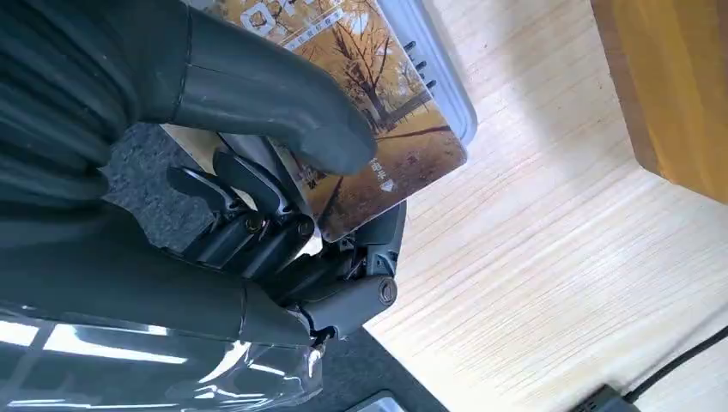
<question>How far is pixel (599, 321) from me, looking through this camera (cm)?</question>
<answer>Roughly 27.5 centimetres.</answer>
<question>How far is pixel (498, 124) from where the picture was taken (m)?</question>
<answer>Roughly 0.185 metres.</answer>
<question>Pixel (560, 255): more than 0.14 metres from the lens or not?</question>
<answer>Yep.</answer>
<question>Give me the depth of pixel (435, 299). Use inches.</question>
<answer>Roughly 9.1 inches.</answer>
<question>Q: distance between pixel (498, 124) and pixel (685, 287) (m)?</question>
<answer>Roughly 0.222 metres.</answer>
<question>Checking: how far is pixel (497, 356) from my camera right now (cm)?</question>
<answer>Roughly 27.2 centimetres.</answer>
